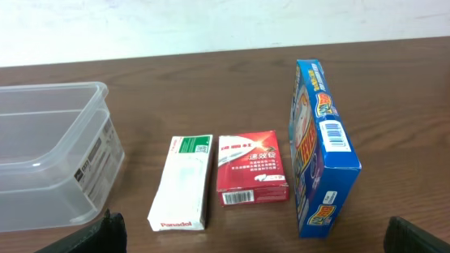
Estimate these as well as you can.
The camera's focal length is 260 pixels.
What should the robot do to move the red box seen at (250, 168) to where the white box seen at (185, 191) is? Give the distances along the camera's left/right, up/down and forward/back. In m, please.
Left: 0.066 metres; down: 0.023 metres; back: 0.008 metres.
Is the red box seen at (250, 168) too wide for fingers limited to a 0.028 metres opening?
Yes.
